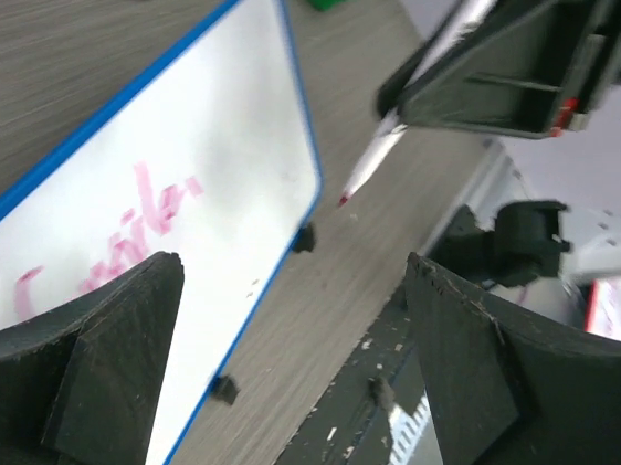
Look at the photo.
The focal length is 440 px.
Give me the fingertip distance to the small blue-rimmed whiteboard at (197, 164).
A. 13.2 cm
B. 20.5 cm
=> A
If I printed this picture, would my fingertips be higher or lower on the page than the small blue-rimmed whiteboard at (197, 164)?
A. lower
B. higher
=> A
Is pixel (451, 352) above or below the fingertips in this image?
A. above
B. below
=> B
